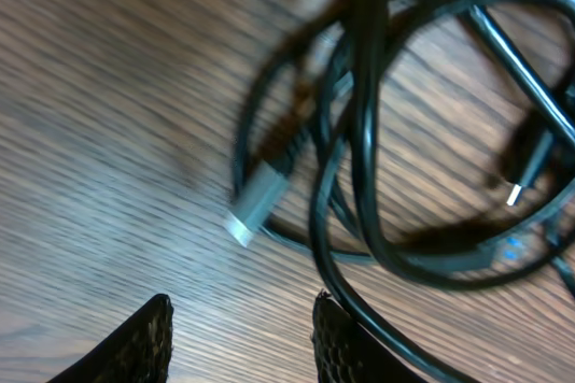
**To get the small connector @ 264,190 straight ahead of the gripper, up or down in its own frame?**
Up.

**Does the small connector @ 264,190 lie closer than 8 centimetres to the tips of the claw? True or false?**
True.

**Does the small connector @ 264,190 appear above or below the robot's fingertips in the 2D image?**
Above.

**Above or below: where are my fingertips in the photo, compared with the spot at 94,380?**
Above.

